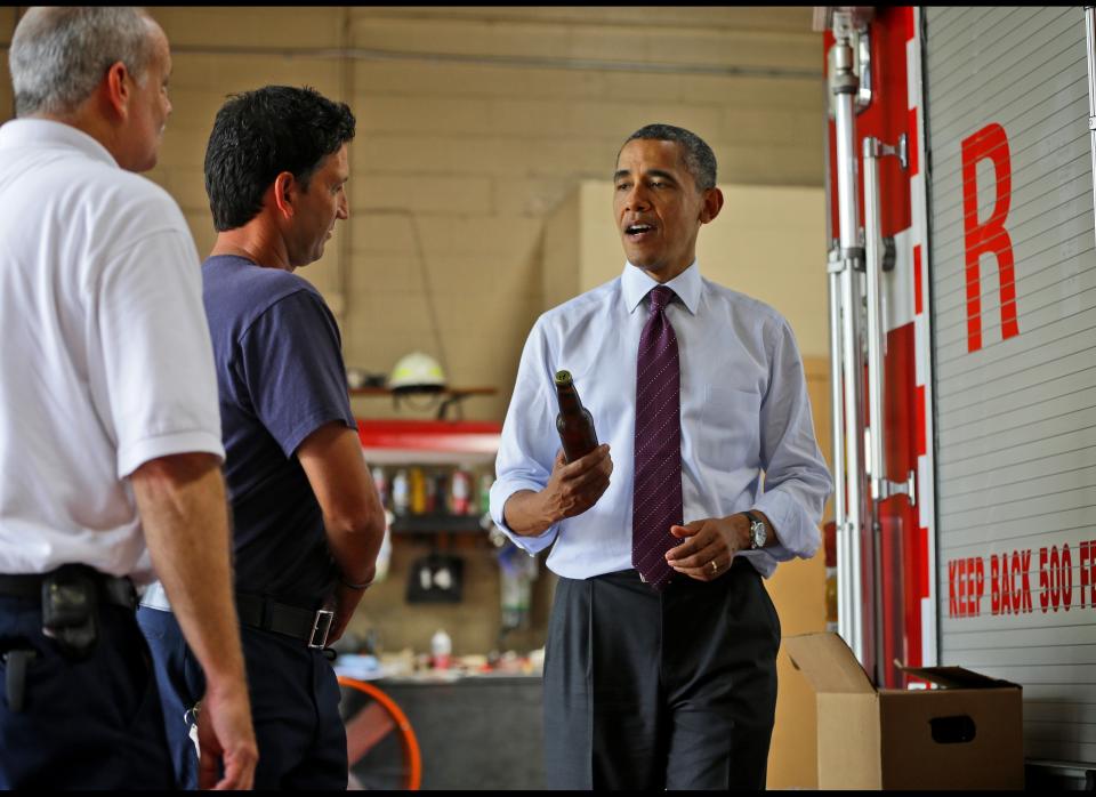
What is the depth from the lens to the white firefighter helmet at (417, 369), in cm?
796.5
